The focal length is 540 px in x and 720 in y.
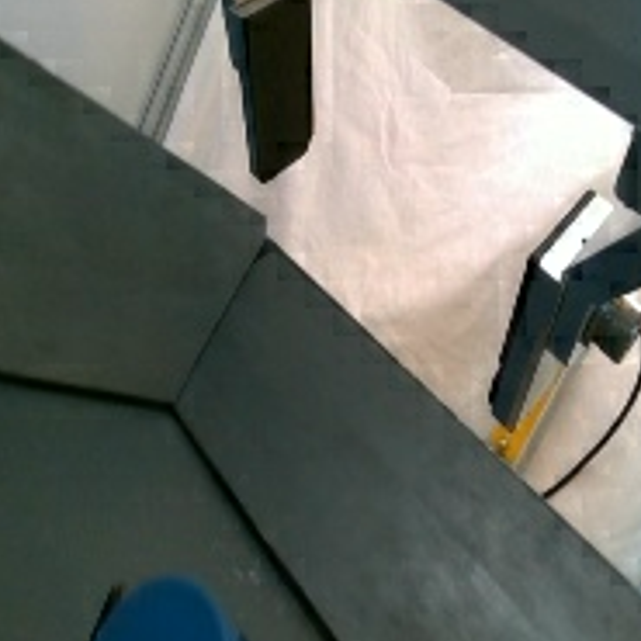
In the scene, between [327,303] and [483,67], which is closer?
[327,303]

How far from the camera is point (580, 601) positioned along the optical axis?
1.331ft

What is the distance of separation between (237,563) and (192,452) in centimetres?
12.1

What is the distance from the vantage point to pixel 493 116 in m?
0.659

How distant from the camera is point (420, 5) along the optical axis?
2.471 feet

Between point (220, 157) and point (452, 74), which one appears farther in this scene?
point (220, 157)

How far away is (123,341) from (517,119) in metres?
0.477

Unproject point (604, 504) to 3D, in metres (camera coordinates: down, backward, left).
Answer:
(0.136, -0.512, -0.281)

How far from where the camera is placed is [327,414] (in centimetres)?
52.6

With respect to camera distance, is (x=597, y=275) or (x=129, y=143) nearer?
(x=597, y=275)

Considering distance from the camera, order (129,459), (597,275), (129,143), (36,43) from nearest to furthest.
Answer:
(597,275) < (129,459) < (129,143) < (36,43)

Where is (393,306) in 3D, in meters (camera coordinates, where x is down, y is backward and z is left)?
(-0.012, -0.663, -0.089)

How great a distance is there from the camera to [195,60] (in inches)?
39.19

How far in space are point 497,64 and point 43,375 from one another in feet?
1.858

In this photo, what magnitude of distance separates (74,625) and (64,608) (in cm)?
1.1

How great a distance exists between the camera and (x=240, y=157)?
0.875 m

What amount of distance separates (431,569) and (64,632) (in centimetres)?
26.8

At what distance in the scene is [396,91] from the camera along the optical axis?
740 millimetres

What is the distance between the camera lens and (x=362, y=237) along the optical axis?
2.328 feet

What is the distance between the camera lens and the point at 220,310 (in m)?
0.614

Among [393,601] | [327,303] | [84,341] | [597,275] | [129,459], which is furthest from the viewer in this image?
[327,303]

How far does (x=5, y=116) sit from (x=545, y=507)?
0.509 metres

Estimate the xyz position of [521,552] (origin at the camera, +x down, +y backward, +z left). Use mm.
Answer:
(144, -432, -166)
